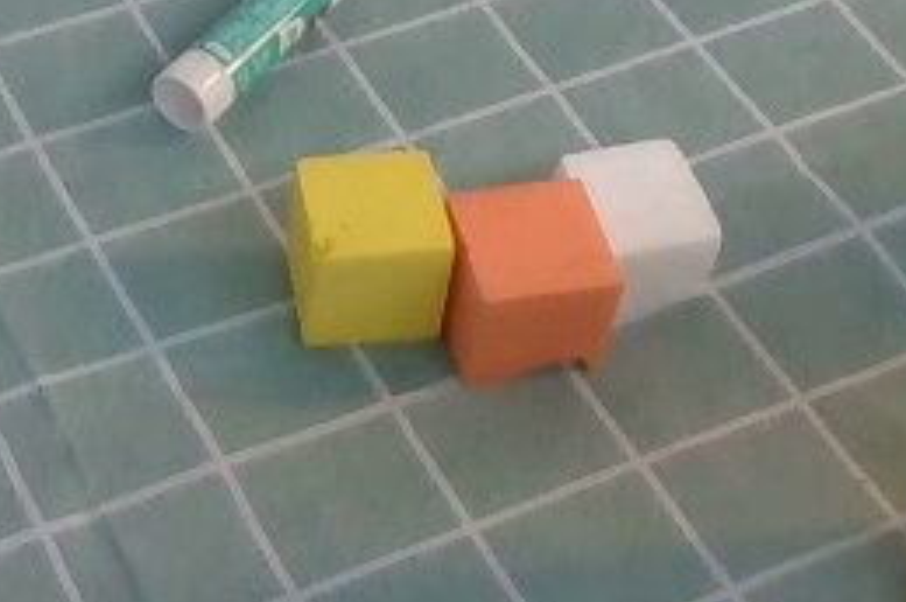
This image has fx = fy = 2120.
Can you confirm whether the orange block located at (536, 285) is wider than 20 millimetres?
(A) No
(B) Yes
B

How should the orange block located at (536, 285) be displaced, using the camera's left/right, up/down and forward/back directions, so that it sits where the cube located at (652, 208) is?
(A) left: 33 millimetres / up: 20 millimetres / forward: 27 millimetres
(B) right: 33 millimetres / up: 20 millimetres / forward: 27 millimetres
B

